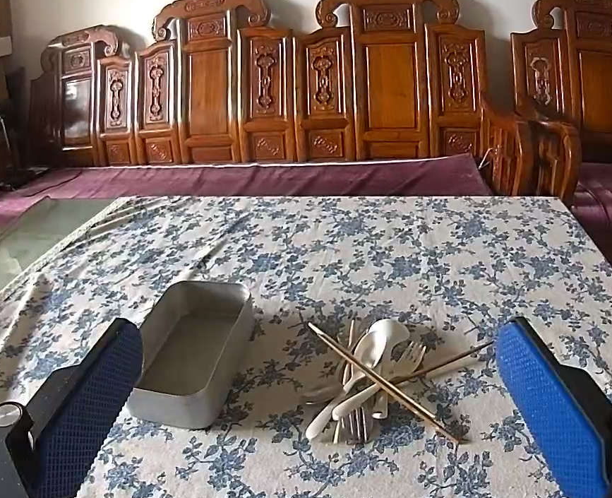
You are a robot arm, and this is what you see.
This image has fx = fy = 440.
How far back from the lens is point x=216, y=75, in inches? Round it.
approximately 62in
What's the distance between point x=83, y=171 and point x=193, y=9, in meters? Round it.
approximately 0.86m
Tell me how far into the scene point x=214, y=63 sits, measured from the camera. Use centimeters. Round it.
approximately 157cm
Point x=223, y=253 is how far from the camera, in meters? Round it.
approximately 0.77m
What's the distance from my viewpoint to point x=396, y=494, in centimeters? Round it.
approximately 34cm
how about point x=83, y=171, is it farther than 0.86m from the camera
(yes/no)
yes
